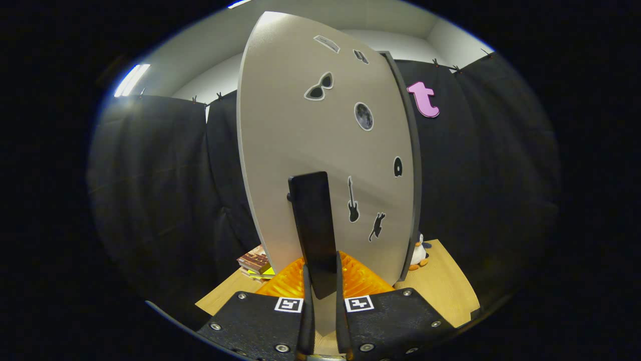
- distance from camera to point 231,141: 29.7 inches.
